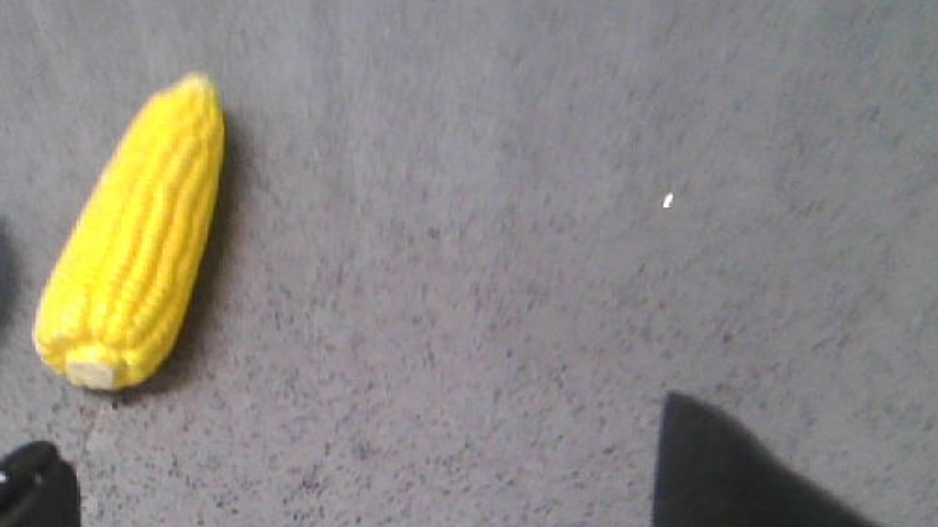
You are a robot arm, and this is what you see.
Which way sideways should the corn move so that it sits halfway across the photo horizontally? Answer: right
Quick one: the corn narrower than 2 cm? Return a boolean. Answer: false
